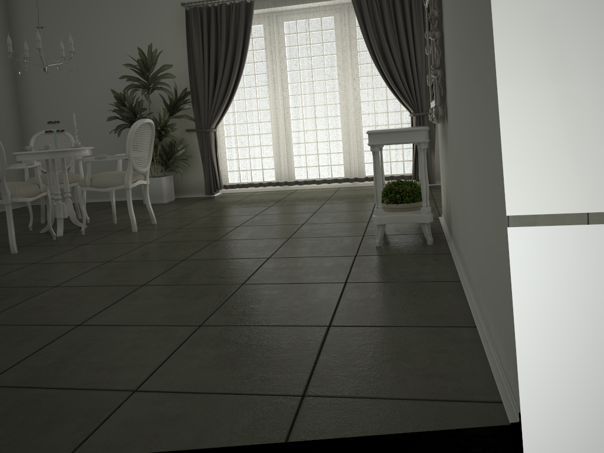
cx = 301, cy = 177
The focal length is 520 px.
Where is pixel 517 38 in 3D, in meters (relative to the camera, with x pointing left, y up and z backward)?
(-1.75, 1.13, -4.23)

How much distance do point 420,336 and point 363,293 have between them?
1.97 ft

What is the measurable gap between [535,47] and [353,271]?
2.54 meters

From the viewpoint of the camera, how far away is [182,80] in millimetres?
7347

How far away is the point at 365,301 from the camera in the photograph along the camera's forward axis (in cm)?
250

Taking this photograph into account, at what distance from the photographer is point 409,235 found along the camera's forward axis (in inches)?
153

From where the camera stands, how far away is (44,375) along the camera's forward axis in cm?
195

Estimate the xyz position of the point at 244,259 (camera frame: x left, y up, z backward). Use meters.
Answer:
(0.39, -0.56, -3.51)

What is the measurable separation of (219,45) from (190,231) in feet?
10.4

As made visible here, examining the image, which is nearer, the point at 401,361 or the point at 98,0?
the point at 401,361

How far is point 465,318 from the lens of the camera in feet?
7.21

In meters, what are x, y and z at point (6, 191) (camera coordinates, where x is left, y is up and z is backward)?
(2.42, -0.12, -4.27)

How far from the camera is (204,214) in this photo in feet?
18.6

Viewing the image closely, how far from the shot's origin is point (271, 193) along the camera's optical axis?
7.26 metres

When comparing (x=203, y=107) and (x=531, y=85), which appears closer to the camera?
(x=531, y=85)

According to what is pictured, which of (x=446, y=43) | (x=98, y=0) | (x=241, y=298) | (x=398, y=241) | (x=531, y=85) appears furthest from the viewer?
(x=98, y=0)

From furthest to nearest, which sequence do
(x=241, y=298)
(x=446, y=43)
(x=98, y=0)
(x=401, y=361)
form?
(x=98, y=0) > (x=446, y=43) > (x=241, y=298) > (x=401, y=361)

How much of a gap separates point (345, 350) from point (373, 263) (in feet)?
4.10

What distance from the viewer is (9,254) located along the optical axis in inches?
169

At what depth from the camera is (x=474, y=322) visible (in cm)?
215

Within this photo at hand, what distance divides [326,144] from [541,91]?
316cm

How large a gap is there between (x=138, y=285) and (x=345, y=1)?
16.2 feet

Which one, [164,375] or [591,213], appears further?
[591,213]
